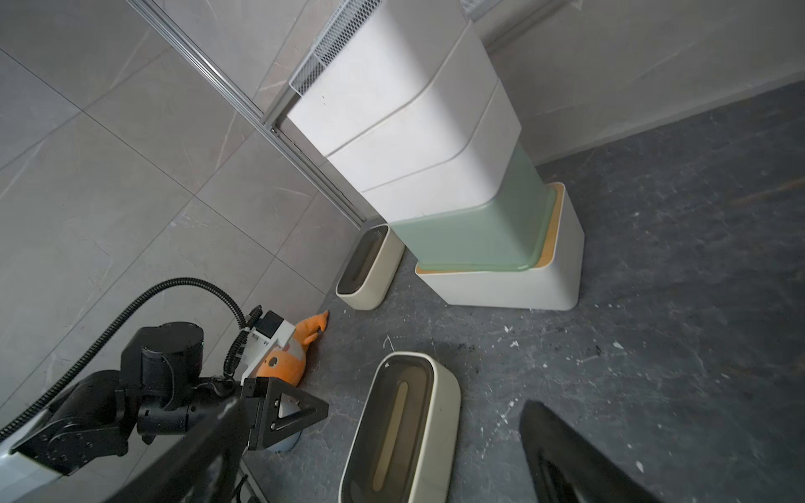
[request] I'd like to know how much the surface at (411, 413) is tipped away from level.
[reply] ~5°.
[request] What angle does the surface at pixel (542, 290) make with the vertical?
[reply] ~3°.
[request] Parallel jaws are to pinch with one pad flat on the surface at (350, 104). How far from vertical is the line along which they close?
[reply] ~87°.
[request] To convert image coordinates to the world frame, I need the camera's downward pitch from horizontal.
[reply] ~31°.
